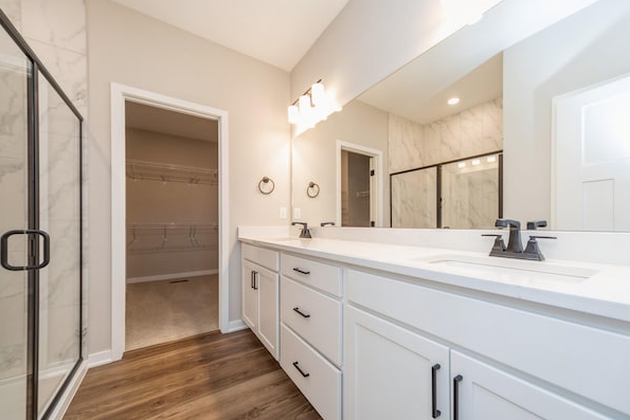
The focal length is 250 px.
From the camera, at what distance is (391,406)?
81 cm

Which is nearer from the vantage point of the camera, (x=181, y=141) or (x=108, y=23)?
(x=108, y=23)

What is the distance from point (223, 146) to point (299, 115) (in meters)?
0.76

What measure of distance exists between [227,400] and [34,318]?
1057 millimetres

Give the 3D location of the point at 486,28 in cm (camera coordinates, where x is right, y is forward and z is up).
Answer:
(76, 107, 81)

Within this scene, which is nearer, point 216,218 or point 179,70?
point 179,70

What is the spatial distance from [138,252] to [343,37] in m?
4.34

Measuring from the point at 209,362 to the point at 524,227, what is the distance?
1968mm

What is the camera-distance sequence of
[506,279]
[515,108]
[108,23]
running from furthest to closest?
[108,23]
[515,108]
[506,279]

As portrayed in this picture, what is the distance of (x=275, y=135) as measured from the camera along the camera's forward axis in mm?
2521

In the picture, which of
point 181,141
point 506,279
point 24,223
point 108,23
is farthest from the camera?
point 181,141

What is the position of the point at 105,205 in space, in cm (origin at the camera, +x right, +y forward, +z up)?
(-150, 181, 3)

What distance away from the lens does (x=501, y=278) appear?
1.89 ft

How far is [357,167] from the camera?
71.8 inches

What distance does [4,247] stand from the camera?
3.38 ft

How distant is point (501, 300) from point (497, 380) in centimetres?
18

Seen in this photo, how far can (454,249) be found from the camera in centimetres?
117

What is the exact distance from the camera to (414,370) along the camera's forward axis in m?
0.74

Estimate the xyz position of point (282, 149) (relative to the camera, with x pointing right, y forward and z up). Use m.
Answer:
(-0.33, 2.55, 0.62)

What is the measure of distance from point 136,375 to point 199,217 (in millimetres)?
3339

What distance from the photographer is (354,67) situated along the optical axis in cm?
182

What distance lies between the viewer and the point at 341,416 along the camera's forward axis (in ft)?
3.34
